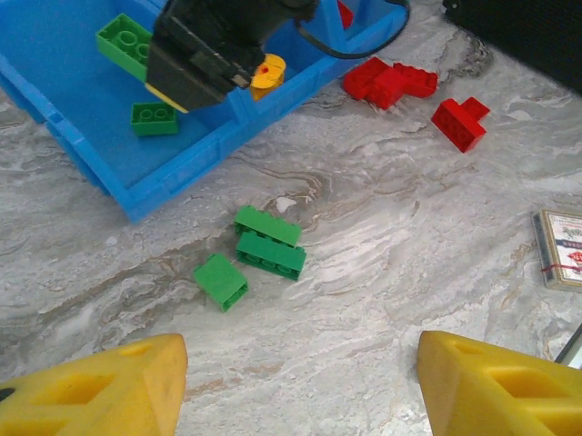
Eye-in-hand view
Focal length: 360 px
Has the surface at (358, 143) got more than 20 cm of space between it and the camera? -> Yes.
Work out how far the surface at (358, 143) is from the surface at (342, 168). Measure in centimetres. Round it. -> 5
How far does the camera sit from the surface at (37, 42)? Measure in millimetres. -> 380
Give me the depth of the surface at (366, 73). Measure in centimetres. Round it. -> 47
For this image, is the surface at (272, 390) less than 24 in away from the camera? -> Yes.
